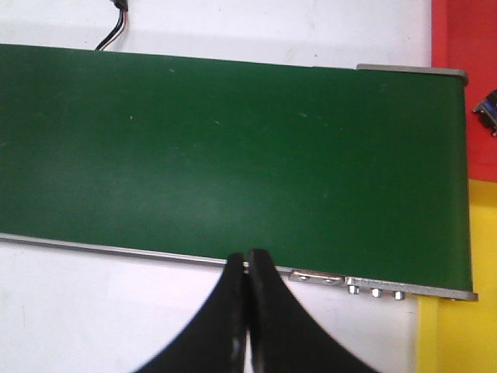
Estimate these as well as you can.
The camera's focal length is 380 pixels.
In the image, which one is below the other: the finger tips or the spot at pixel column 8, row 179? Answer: the finger tips
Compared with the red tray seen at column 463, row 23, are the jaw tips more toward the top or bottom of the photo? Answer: bottom
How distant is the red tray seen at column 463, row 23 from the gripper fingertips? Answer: around 37.4cm
